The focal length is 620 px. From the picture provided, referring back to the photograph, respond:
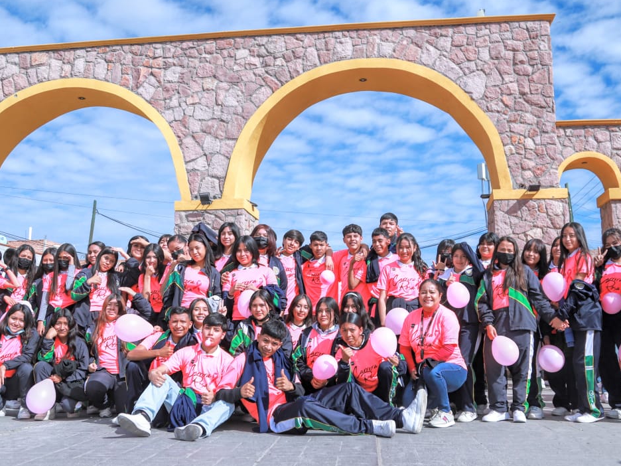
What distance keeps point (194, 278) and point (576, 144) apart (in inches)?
312

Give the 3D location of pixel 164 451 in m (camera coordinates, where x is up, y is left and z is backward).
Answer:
(-1.39, 0.93, -4.07)

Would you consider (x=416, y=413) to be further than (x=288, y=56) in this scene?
No

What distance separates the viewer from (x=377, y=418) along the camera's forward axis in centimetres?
478

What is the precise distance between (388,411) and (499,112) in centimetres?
618

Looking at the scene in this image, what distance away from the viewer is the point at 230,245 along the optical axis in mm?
6422

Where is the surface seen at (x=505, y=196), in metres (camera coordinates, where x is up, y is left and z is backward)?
(0.56, -2.98, -9.23)

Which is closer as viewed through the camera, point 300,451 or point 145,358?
point 300,451

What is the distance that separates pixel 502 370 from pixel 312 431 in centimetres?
176

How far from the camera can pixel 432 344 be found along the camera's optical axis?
5.17 m

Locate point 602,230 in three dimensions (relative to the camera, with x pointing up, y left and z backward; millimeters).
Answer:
(57, -5779, -11893)

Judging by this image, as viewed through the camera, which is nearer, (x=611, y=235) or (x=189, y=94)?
(x=611, y=235)

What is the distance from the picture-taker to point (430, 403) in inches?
203

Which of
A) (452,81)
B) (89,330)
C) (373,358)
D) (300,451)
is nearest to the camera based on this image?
(300,451)

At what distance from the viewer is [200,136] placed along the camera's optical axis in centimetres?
1008

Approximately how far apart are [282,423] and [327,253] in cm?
221

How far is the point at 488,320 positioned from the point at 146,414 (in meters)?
2.90

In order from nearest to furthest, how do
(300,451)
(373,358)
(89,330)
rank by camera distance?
1. (300,451)
2. (373,358)
3. (89,330)

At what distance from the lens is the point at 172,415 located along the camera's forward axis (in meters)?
4.90

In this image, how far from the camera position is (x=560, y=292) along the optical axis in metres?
5.27

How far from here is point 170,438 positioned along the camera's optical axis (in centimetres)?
463

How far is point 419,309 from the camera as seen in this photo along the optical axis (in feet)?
17.5

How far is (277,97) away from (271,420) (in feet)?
20.6
